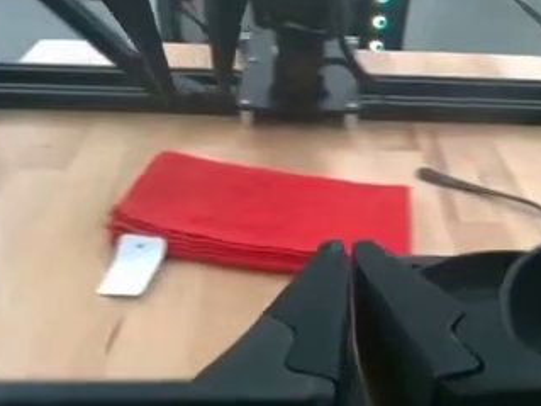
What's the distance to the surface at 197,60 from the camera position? 67.0 centimeters
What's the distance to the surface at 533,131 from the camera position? 55.9 centimeters
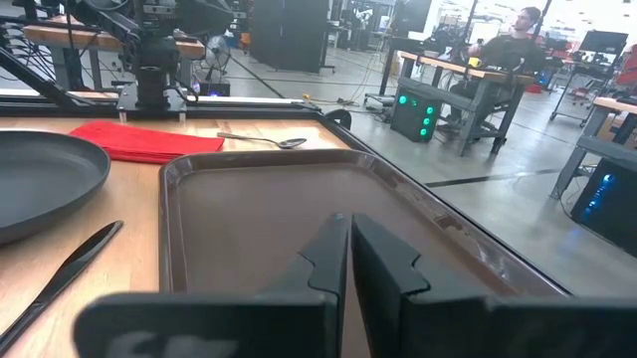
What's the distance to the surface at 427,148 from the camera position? 345.0 centimeters
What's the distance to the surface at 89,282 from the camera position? 27.2 centimeters
